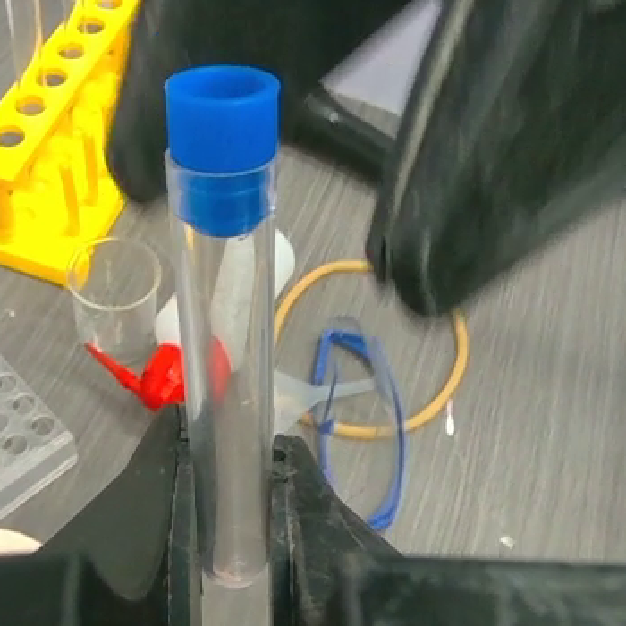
Query: Suppose someone pokes the yellow tube rack at (34, 152) so it slides left in the picture; does it go away from the centre or toward the centre of the frame?
1) toward the centre
2) away from the centre
Result: 2)
Query: With col = int(2 * x / width), which index would the yellow tube rack at (34, 152) get, column 1 or column 0?
1) column 0
2) column 1
Result: 1)
